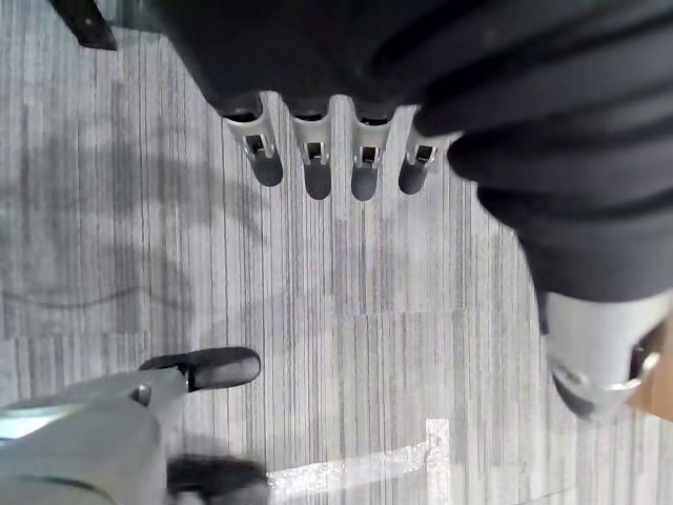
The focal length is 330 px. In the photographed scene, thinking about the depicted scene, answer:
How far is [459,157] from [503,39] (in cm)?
3.0

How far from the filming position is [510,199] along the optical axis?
7.2 centimetres

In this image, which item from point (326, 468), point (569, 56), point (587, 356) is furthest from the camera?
point (326, 468)

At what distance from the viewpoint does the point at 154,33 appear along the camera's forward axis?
22.08 inches

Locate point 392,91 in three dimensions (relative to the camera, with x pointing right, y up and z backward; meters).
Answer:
(0.010, 0.036, -0.066)

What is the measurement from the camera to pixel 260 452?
58.2 centimetres

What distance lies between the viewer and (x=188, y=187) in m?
0.573

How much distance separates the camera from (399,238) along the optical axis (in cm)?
67.5

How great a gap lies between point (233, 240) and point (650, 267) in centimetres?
58.3

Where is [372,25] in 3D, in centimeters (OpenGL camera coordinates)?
(0.5, 4.1, -5.5)

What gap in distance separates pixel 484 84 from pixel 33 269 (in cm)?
67.8

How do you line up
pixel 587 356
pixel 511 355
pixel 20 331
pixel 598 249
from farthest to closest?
pixel 511 355 > pixel 20 331 > pixel 587 356 > pixel 598 249

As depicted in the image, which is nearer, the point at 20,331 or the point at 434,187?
the point at 20,331

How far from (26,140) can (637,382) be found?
0.750 metres

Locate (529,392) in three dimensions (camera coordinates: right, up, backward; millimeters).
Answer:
(423, -275, -753)

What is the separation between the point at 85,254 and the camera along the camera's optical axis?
529mm

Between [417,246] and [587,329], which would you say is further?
[417,246]

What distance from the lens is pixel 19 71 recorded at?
511mm

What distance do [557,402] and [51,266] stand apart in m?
1.043

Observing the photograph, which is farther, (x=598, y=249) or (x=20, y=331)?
(x=20, y=331)

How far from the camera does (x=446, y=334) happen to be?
27.38 inches

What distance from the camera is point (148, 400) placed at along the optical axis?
29.4 cm

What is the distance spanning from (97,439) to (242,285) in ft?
1.405
